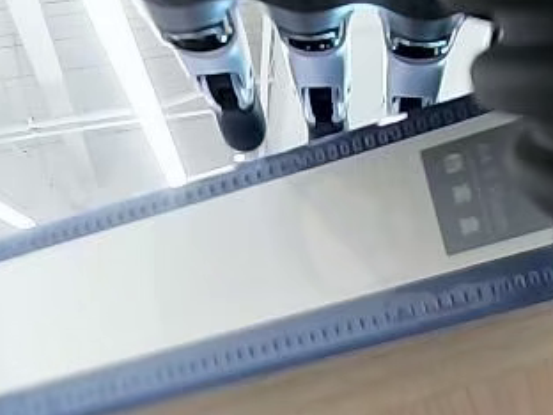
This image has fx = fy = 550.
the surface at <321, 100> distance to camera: 16cm
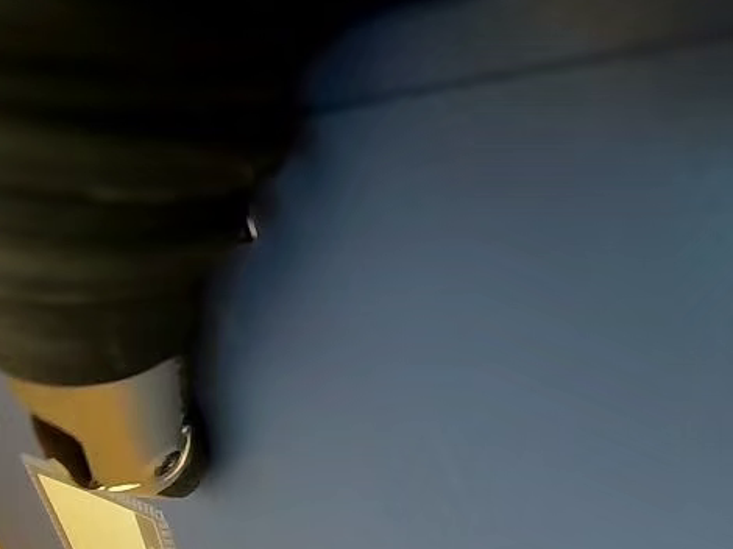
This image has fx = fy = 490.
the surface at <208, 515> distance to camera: 12cm
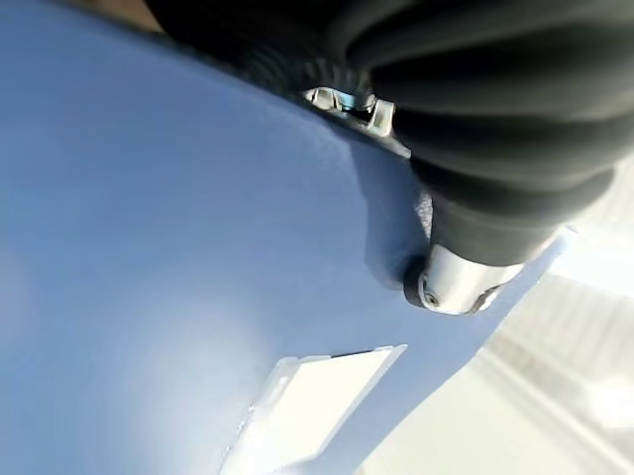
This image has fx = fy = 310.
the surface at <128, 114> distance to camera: 6cm
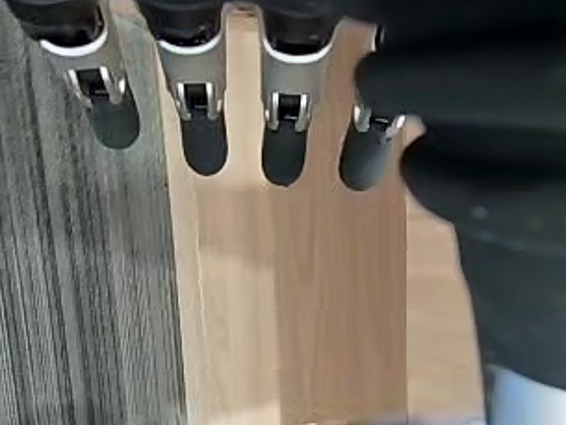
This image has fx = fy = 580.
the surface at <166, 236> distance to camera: 71cm
